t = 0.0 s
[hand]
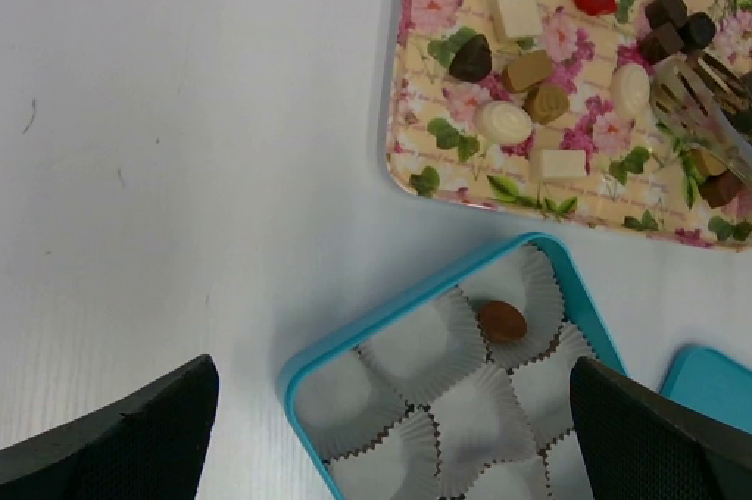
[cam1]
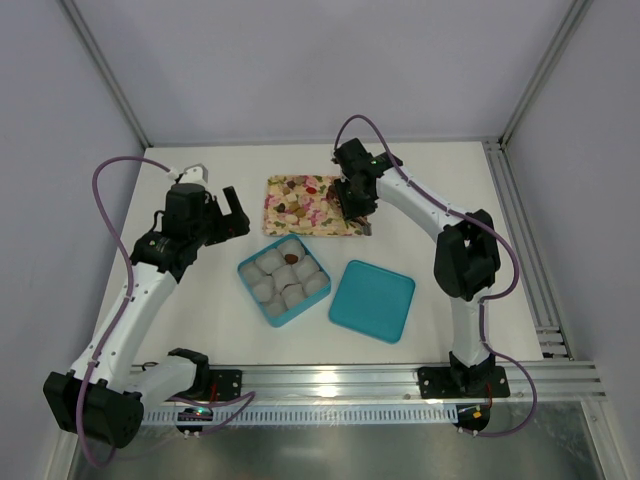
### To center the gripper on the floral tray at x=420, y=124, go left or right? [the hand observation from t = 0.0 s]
right

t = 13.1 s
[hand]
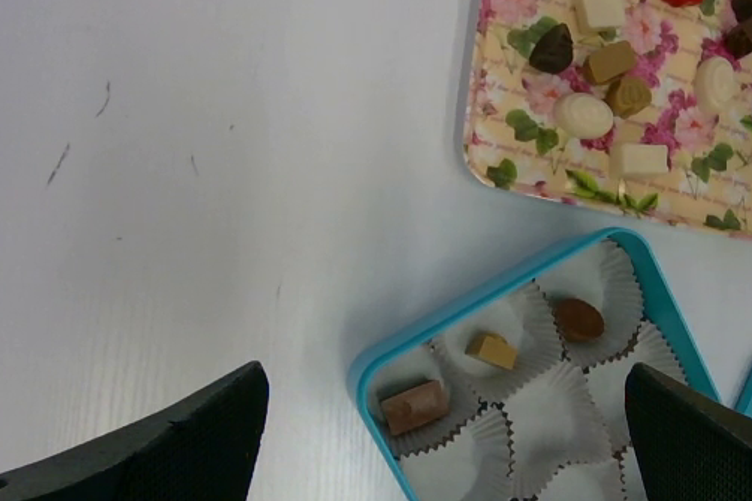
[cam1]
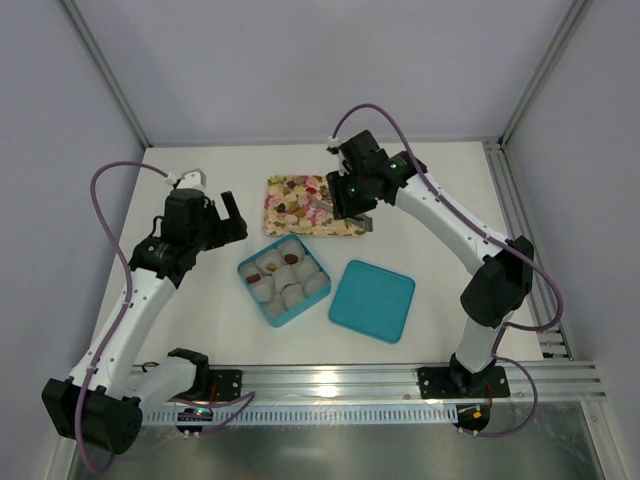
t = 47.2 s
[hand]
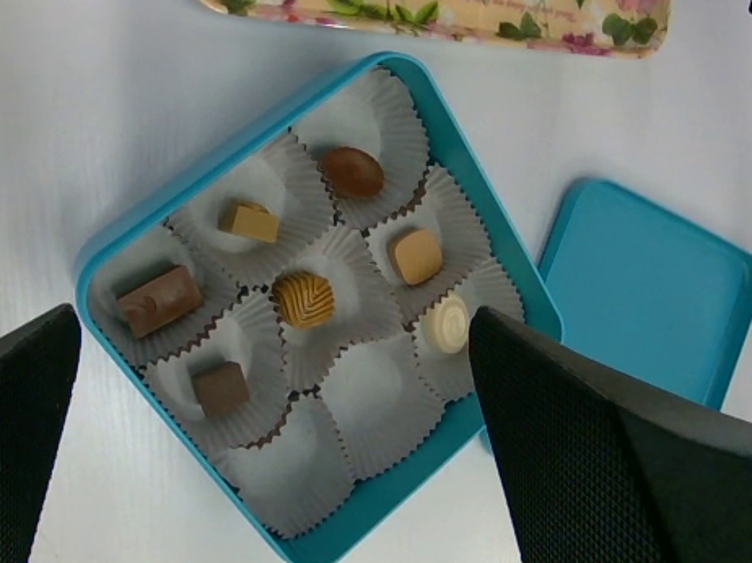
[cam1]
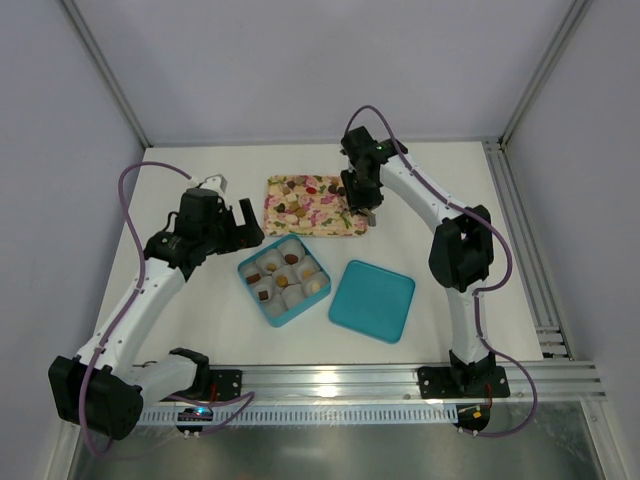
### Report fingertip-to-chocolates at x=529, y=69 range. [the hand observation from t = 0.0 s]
28.5 centimeters

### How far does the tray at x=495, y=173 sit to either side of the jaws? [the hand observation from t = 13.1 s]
2.8 centimeters to the right

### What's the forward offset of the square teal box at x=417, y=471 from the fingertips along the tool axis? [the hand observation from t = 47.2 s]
3.6 centimeters

